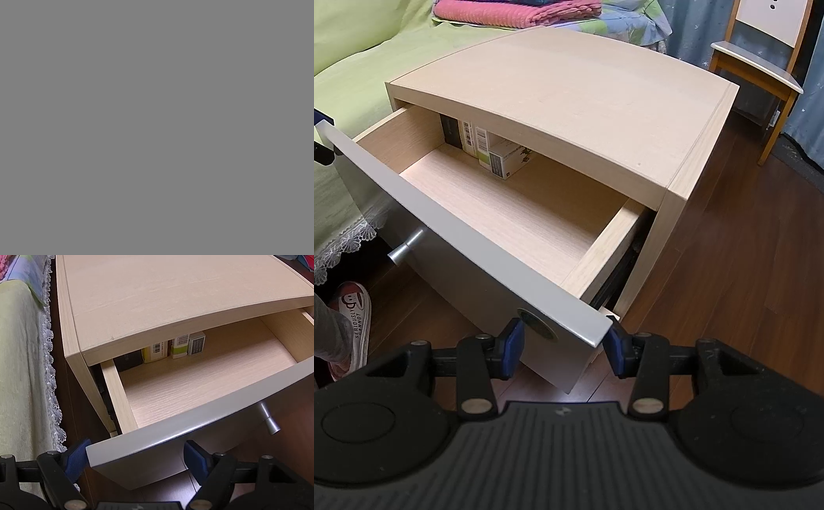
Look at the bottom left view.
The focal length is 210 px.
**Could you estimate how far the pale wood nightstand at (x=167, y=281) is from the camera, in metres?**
Roughly 0.280 metres.

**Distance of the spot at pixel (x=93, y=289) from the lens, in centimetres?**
Estimated at 27.5 centimetres.

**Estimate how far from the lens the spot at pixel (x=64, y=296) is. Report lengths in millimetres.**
271 millimetres from the camera.

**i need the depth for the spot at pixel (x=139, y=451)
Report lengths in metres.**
0.126 metres, roughly.

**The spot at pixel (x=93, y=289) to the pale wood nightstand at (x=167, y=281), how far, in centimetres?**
Roughly 10.5 centimetres.

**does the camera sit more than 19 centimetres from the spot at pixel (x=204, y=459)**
no

